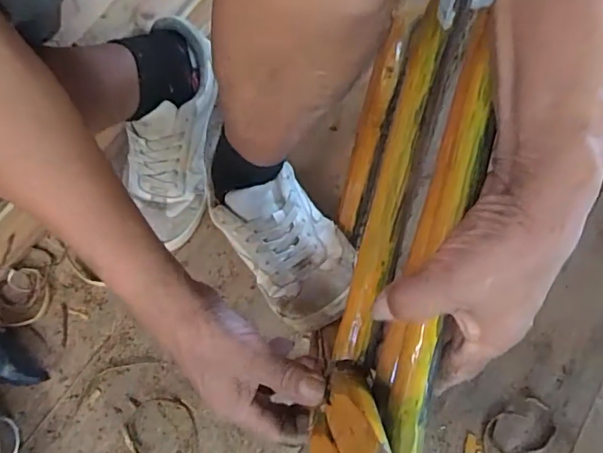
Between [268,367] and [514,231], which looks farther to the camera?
[268,367]

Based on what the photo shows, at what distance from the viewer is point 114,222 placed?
0.28 meters

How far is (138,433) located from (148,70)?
369mm

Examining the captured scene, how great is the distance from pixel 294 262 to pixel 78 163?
0.25m

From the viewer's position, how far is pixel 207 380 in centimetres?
29.0

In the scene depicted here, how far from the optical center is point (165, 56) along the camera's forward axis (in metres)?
0.52

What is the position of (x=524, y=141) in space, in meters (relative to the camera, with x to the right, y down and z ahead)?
(0.101, -0.036, 0.248)

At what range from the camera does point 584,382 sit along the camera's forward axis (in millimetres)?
536

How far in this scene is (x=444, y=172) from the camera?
11.44 inches

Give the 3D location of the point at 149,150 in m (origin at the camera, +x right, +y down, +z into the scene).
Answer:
(-0.170, -0.079, 0.545)

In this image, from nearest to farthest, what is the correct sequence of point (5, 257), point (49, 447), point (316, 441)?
point (316, 441), point (49, 447), point (5, 257)

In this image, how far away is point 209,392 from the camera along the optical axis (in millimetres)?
291

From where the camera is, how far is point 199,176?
0.58 metres

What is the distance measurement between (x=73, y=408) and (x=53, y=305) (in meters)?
0.12

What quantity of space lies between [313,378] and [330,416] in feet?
0.11

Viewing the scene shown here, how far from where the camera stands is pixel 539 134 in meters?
0.24

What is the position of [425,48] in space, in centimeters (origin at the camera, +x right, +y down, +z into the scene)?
(7.3, -10.5, 33.3)

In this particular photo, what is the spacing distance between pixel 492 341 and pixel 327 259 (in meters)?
0.24

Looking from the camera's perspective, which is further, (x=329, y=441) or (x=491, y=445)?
(x=491, y=445)

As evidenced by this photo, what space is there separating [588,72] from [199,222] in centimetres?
44.3

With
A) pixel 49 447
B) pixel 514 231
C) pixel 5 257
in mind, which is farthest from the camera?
pixel 5 257

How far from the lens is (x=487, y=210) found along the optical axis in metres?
0.25

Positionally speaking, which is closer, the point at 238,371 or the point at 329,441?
the point at 329,441
